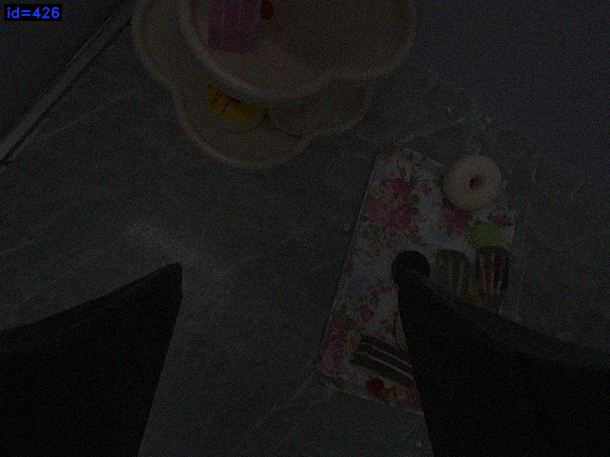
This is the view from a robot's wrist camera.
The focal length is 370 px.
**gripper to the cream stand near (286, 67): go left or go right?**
left

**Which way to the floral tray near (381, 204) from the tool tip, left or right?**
right

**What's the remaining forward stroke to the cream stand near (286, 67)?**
0.220 m

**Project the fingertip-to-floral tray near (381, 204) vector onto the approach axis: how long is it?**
0.235 m

